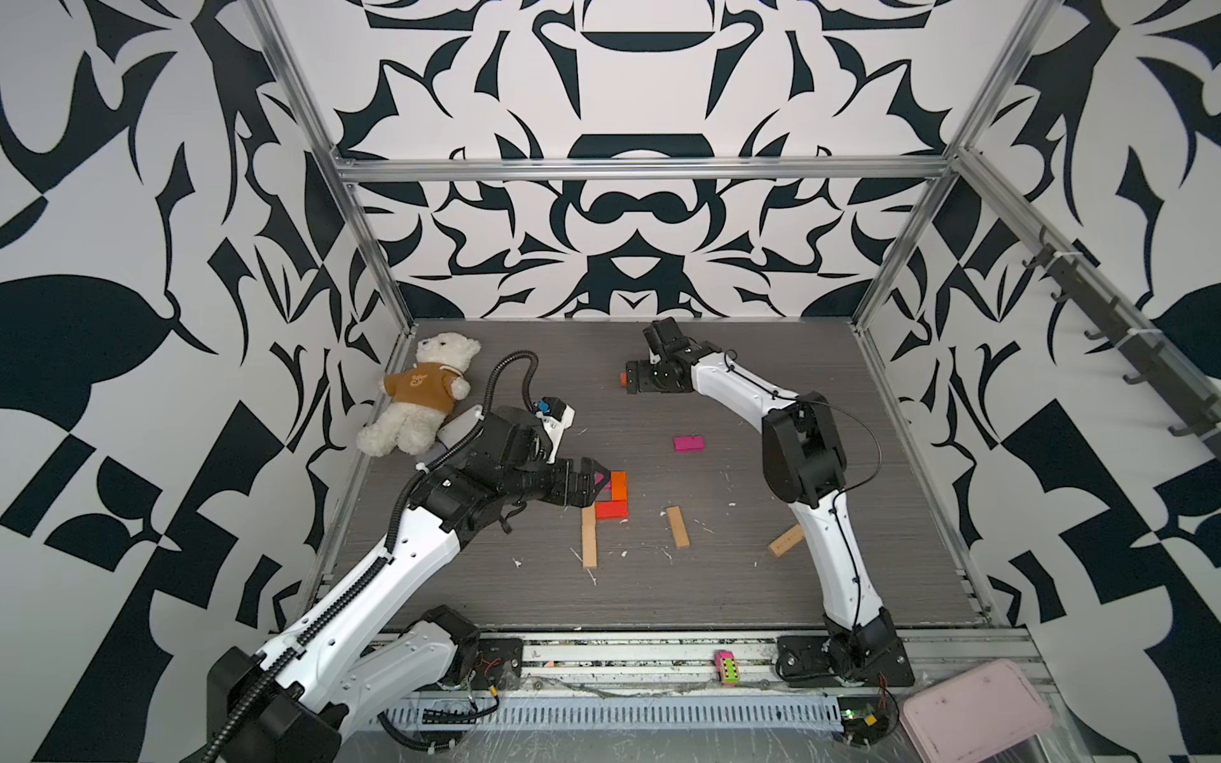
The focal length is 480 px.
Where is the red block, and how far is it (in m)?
(615, 509), 0.913 m
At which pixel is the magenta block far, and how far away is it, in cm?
(682, 443), 100.0 cm
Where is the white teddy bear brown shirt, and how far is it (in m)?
(422, 395), 0.996 m
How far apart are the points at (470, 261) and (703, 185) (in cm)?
55.5
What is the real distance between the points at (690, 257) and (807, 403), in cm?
59.7
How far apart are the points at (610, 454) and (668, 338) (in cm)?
29.9
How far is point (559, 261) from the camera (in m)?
1.142
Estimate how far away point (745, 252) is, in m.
1.133
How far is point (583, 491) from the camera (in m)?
0.662
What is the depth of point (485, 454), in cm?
57.7
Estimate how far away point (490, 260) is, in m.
1.136
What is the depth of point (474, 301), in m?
1.231
